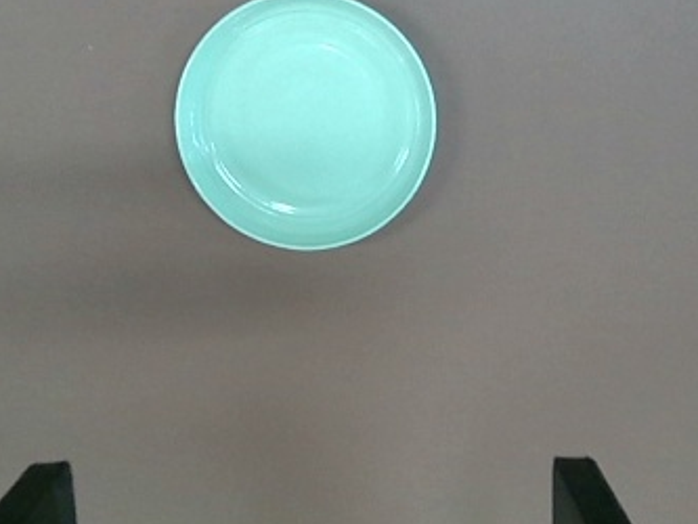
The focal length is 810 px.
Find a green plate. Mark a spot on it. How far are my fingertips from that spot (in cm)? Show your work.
Where the fingertips would meet: at (313, 474), depth ≈ 16.4 cm
Green plate: at (304, 97), depth ≈ 63.5 cm
Ahead = object depth - fingertip depth = 63.5 - 16.4 = 47.1 cm
Right of the fingertips ≈ -3.8 cm
Down from the fingertips ≈ -12.4 cm
Distance = sqrt(ahead^2 + right^2 + down^2) = sqrt(47.1^2 + (-3.8)^2 + (-12.4)^2) = 48.9 cm
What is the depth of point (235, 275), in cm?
66.7
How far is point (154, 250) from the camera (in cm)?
66.4
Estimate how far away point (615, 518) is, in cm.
12.4
